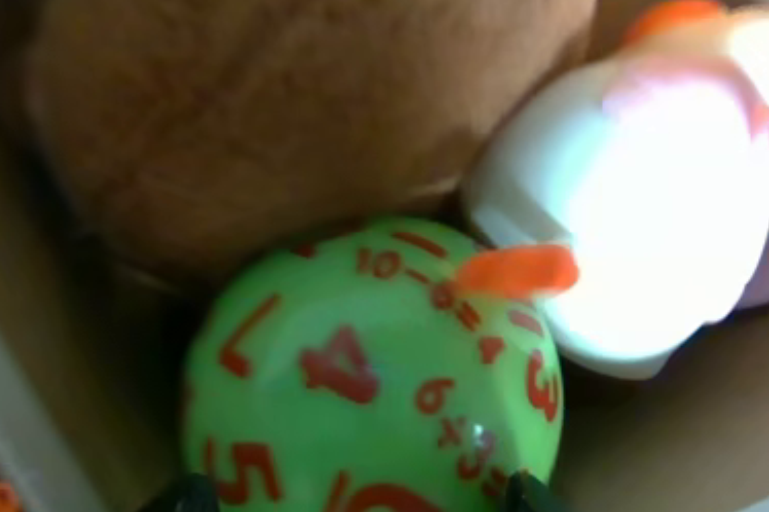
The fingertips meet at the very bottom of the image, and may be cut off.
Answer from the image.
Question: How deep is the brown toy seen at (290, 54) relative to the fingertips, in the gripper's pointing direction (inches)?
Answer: 1.3 inches

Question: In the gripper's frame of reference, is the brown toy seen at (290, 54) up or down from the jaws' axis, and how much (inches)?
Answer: up 2.3 inches

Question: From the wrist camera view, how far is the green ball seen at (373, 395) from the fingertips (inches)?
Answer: 0.7 inches

